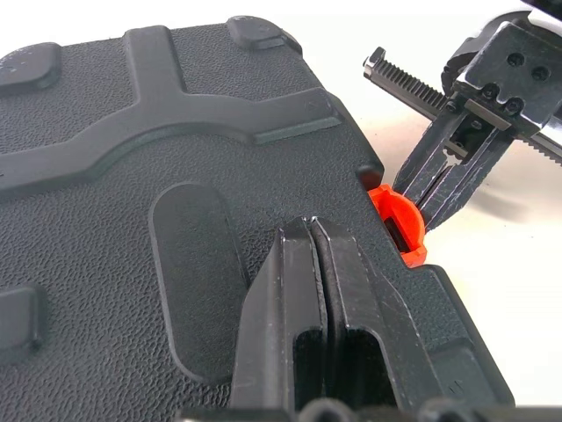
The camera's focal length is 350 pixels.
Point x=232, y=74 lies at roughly 0.146 metres from the camera.
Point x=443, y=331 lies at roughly 0.095 metres from the camera.
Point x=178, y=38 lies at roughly 0.155 metres from the camera.
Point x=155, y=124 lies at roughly 0.120 metres from the camera.
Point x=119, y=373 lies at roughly 0.084 metres from the camera.
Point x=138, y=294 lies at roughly 0.093 metres from the camera.
